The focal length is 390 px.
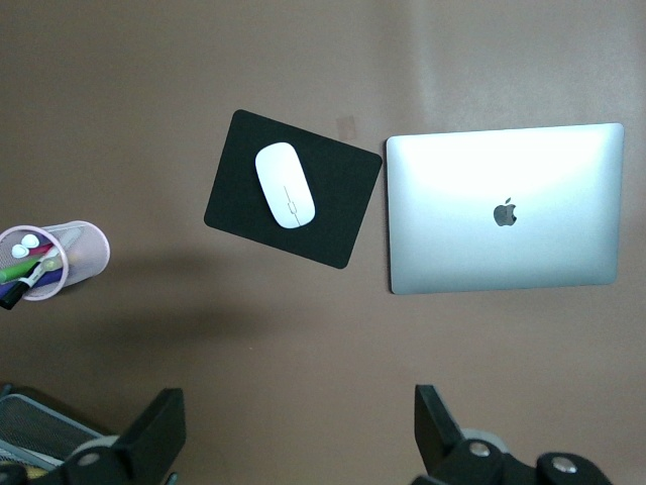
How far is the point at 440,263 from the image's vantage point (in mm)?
525

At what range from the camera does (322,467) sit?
0.59 m

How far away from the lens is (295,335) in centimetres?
55.6

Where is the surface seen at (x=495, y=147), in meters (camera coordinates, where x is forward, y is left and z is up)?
(0.498, -0.216, 0.128)

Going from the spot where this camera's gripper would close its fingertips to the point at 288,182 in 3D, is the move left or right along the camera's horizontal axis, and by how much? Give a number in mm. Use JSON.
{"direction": "left", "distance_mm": 38}

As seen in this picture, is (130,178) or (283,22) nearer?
(283,22)

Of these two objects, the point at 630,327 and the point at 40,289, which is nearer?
the point at 40,289

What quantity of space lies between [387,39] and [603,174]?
32.7cm

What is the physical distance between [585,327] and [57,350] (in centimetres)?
75.9

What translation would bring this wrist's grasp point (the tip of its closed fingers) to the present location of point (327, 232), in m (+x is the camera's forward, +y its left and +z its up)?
(0.367, -0.012, 0.081)

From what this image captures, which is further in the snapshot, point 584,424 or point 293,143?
point 584,424

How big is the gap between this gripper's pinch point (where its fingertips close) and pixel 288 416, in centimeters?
45.5

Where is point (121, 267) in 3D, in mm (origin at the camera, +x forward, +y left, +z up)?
(549, 289, -29)

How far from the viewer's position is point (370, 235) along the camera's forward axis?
0.53 meters

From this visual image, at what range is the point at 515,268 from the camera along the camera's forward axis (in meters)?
0.52

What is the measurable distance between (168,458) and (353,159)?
43.3 centimetres

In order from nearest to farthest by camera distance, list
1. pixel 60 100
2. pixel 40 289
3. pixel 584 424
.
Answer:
1. pixel 40 289
2. pixel 60 100
3. pixel 584 424

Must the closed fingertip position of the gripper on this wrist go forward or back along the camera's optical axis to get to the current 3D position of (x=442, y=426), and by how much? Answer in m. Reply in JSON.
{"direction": "back", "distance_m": 0.048}

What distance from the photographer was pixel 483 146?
498 mm

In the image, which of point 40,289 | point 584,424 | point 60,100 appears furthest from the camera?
point 584,424

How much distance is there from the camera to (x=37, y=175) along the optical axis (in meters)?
0.53

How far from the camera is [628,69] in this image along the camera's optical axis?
0.48 m

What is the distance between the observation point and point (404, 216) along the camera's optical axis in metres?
0.52

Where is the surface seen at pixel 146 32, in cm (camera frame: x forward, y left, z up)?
(49.9, 23.1, 27.5)

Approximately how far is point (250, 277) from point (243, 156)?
0.541 ft

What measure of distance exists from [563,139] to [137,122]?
1.821 ft

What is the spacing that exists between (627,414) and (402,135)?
20.09 inches
